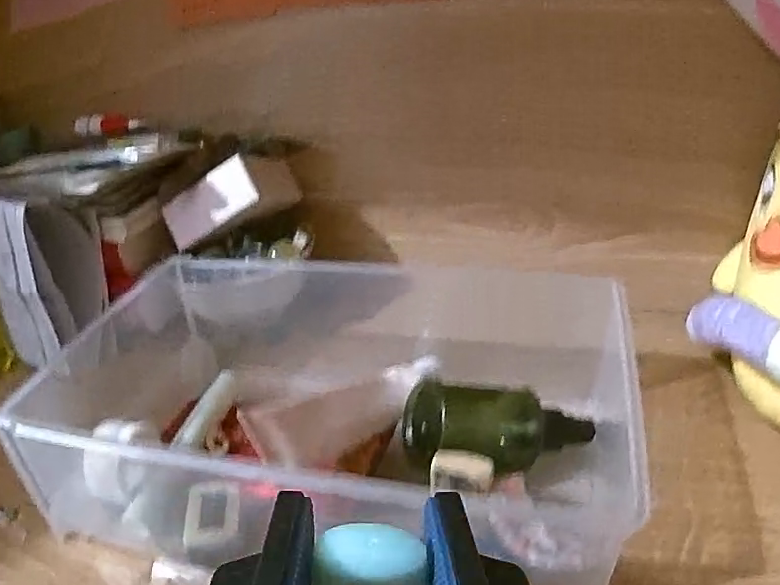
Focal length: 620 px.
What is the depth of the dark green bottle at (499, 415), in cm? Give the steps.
Actual size ≈ 3.3 cm
Endpoints: (494, 465), (503, 389)
Size in pixels = √((503 - 494)² + (465 - 389)²) = 77 px
Distance = focal length × actual size / size in pixels = 620 × 3.3 / 77 = 26.6 cm
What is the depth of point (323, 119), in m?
0.41
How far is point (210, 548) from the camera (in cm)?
24.3
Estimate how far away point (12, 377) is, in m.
0.42
